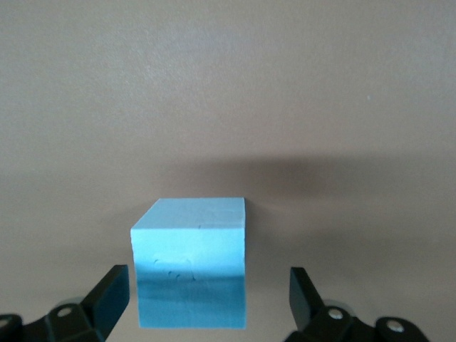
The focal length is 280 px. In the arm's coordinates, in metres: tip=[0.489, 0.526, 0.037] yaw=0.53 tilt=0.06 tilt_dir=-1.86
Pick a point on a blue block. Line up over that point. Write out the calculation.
Blue block: at (191, 264)
Spot straight below the gripper: (211, 272)
Gap right in the picture ≈ -0.007 m
Gap up in the picture ≈ 0.018 m
Picture right, in the arm's axes = (cos(yaw), sin(yaw)) = (cos(0.53), sin(0.53)) = (0.863, 0.506)
Picture up, in the arm's axes = (-sin(yaw), cos(yaw)) = (-0.506, 0.863)
Move = gap right × picture right + gap up × picture up = -0.007 × (0.863, 0.506) + 0.018 × (-0.506, 0.863) = (-0.015, 0.012) m
Goal = tip + move = (0.489, 0.526) + (-0.015, 0.012) = (0.474, 0.538) m
Length of the move = √((-0.015)² + 0.012²) = 0.019 m
Already lined up (within 0.02 m)? 0.019 < 0.02, so yes
